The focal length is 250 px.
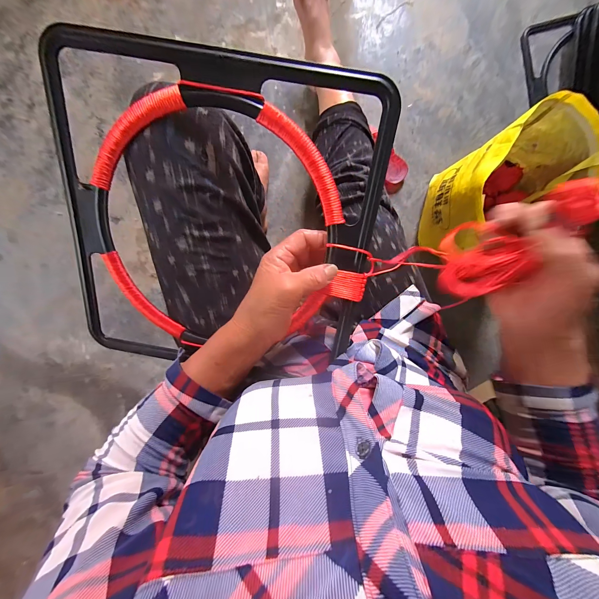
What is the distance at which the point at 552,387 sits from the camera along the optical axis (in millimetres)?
266

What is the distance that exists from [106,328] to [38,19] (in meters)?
0.870

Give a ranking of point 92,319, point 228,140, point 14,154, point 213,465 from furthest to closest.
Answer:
1. point 14,154
2. point 92,319
3. point 228,140
4. point 213,465

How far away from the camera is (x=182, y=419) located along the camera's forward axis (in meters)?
0.262

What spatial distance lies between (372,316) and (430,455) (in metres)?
0.195

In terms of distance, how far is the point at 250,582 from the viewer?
0.454 feet

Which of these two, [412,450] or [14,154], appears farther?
[14,154]

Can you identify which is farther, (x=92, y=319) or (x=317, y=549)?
(x=92, y=319)

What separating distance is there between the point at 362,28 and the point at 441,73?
0.240 m

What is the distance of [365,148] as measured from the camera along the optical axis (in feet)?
1.706

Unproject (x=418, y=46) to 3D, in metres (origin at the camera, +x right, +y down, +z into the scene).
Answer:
(0.312, -0.663, 0.666)

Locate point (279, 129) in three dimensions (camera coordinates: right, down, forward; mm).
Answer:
(-19, -161, 240)

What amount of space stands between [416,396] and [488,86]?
34.22 inches

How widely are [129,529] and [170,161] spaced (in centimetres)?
31.9

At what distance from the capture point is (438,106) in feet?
2.218

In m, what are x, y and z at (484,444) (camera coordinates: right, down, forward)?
(0.155, 0.122, 0.213)

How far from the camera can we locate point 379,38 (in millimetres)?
670

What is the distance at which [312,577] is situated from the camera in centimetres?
14.0

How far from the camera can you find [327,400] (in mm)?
237

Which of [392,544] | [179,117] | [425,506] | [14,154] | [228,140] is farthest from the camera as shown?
[14,154]

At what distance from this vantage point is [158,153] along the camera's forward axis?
250 millimetres

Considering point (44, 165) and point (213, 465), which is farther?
point (44, 165)

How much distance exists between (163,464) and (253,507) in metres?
0.149
